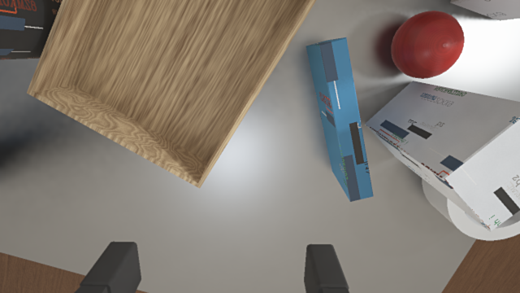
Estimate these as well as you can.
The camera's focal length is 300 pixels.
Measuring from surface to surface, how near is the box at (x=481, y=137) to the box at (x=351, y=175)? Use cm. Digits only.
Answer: 2.3
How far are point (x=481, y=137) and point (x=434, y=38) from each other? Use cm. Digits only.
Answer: 10.1
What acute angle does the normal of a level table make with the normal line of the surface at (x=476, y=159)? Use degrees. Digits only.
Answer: 1
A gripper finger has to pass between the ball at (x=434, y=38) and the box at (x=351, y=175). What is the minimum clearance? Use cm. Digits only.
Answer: 5.0
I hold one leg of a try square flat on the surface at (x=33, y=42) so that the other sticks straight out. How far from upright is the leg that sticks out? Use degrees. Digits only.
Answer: 90
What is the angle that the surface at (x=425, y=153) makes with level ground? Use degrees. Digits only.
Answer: 90
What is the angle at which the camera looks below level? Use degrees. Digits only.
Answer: 72
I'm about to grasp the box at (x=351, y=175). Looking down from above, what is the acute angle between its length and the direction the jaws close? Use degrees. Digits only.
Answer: 74
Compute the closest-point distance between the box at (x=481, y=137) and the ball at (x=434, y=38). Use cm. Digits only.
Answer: 0.5
